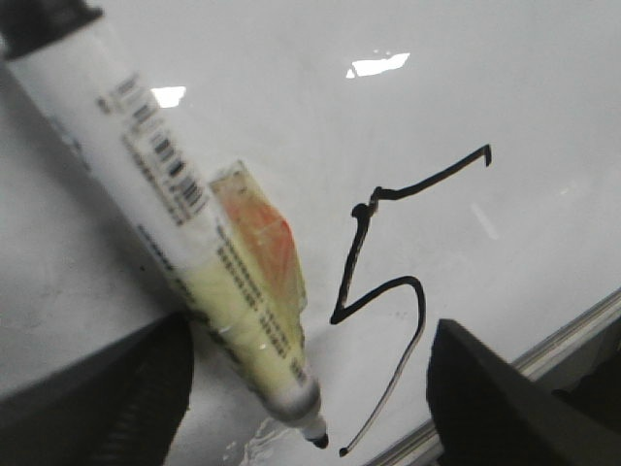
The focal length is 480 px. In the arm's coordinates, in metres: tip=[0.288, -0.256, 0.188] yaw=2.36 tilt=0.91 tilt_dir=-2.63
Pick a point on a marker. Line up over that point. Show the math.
Marker: pixel (185, 244)
Where the gripper would land: (308, 350)
Error right in the picture ≈ -0.036 m
Error up in the picture ≈ 0.009 m
Picture right, in the arm's axes = (cos(yaw), sin(yaw)) = (cos(2.36), sin(2.36)) = (-0.710, 0.704)
Picture up, in the arm's axes = (-sin(yaw), cos(yaw)) = (-0.704, -0.710)
Move = error right * picture right + error up * picture up = -0.036 * (-0.710, 0.704) + 0.009 * (-0.704, -0.710) = (0.019, -0.032) m
Target = tip + move = (0.288, -0.256) + (0.019, -0.032) = (0.307, -0.288) m
Distance to move = sqrt(0.019^2 + (-0.032)^2) = 0.037 m
Lined up before moving (within 0.02 m)? 0.037 >= 0.02, so no
